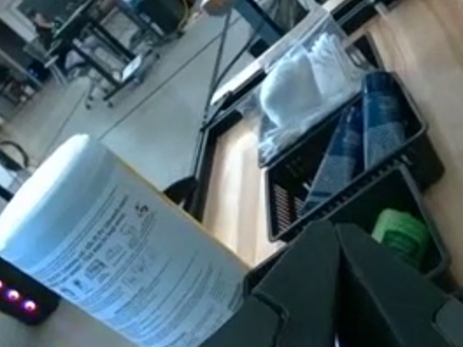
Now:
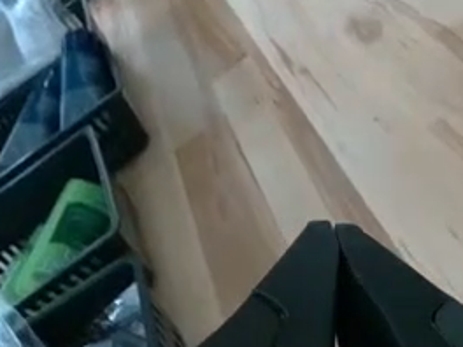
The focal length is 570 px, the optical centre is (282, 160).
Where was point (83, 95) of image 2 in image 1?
[384, 130]
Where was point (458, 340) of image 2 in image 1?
on the gripper
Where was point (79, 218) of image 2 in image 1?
[396, 244]
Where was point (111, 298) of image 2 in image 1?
hidden
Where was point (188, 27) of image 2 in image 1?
out of view
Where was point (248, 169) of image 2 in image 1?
out of view
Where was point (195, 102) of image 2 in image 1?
out of view
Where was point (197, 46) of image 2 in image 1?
out of view
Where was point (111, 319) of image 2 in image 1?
hidden
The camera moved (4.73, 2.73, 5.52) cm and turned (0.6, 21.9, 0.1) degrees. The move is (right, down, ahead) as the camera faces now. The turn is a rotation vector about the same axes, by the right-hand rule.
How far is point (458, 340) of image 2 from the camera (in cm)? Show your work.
Match in image 1: it moves with the camera, so can't triangulate
Depth ≈ 6.2 cm
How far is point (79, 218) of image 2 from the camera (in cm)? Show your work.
Match in image 1: (396, 244)
Lens distortion: small
Corrected for the turn = (396, 244) rotated by (-0.6, -21.9, -0.1) degrees = (176, 250)
Shift in x = 176 − 79 = 97 px
Pixels from centre = 176 − 282 = -106 px
Depth = (focal length × move right − pixels from centre × move ahead) / shift = (570 × 4.73 − (-106) × 5.52) / 97 = (2696.1 − (-585.12)) / 97 = 3281.22 / 97 = 33.8 cm
